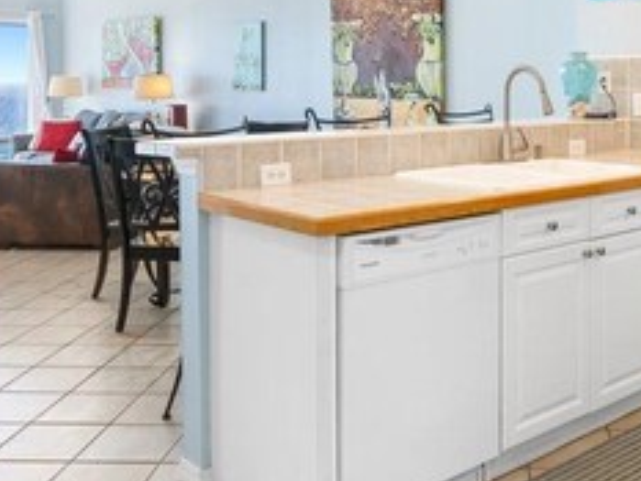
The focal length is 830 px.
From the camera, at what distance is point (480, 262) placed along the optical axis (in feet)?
7.82

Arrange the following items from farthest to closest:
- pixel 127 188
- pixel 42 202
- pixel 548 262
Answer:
pixel 42 202 > pixel 127 188 > pixel 548 262

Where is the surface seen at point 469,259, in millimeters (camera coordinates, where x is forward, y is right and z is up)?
(2354, 427, -51)

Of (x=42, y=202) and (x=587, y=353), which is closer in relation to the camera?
(x=587, y=353)

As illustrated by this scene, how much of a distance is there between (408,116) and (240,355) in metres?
3.81

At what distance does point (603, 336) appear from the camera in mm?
2794

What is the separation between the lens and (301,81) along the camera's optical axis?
23.6 feet

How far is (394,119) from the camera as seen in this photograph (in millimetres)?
6069

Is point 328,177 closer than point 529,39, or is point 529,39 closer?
point 328,177

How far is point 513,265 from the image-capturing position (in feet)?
8.10

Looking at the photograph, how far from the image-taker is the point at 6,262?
628 centimetres

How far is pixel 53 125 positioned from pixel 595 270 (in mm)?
7414

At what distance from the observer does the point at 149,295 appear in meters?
5.18

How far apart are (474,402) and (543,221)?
575 mm

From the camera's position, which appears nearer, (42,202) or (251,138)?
(251,138)

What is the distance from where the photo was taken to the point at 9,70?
36.1ft

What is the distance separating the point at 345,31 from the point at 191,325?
14.3 feet

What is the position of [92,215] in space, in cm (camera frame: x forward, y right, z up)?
(642, -161, 22)

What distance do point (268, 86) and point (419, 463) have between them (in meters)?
5.64

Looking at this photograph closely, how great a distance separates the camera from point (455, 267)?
233 centimetres

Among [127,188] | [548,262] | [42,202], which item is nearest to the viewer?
[548,262]

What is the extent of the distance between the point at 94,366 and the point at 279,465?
1.83 metres

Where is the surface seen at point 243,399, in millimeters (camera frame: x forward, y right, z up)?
(2473, -195, -428)
